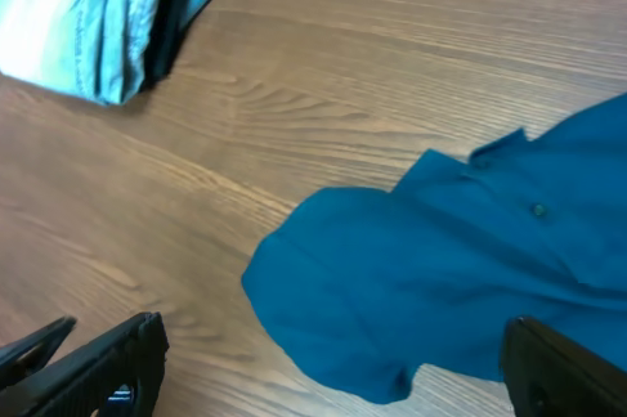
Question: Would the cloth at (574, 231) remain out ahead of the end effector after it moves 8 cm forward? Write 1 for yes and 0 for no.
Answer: 1

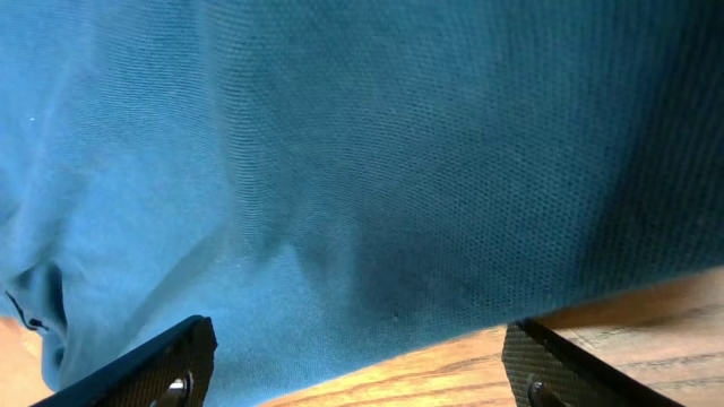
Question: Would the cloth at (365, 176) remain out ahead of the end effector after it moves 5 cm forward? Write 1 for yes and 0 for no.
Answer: 0

